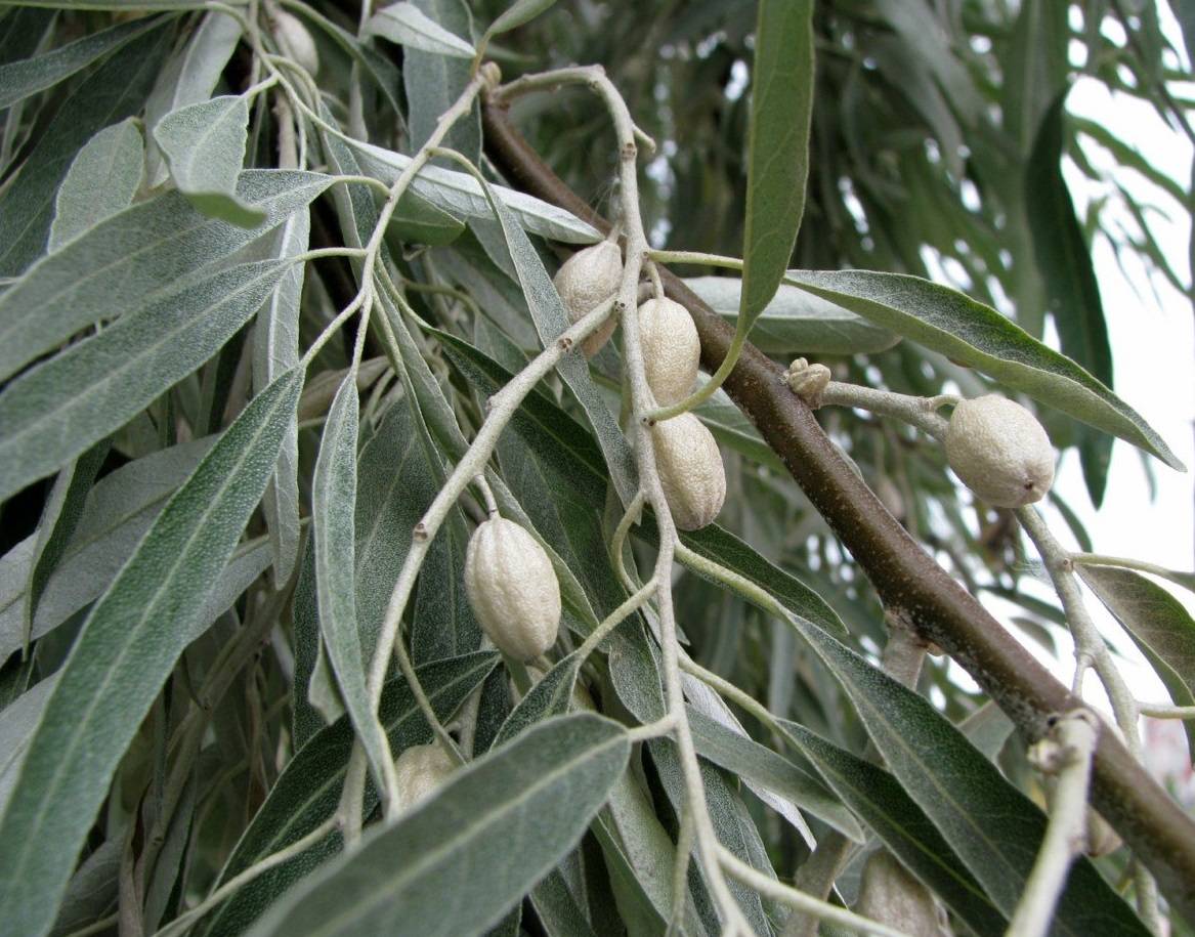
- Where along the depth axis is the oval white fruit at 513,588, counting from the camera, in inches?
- 7.4 in
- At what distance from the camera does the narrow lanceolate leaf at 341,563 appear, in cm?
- 18.0 cm
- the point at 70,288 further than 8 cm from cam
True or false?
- true
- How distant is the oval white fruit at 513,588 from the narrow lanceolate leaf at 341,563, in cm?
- 2.0 cm
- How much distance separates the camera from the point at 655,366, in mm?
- 215 mm
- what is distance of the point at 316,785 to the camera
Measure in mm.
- 193 mm
